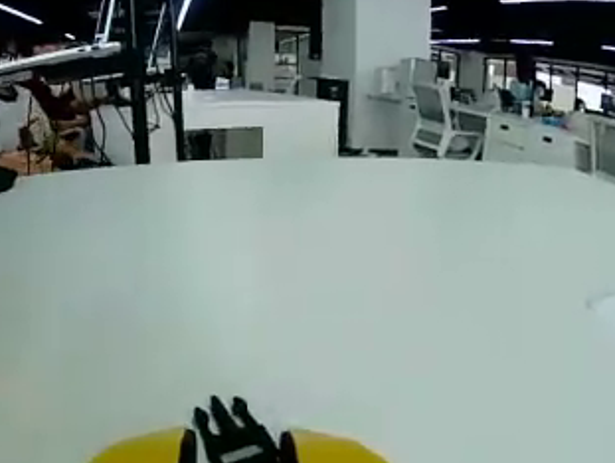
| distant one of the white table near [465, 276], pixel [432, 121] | pixel [432, 121] |
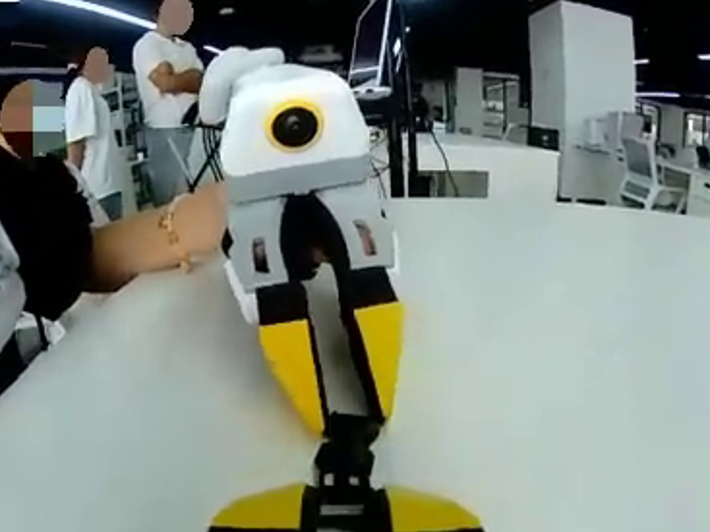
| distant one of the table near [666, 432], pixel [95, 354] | pixel [95, 354] |
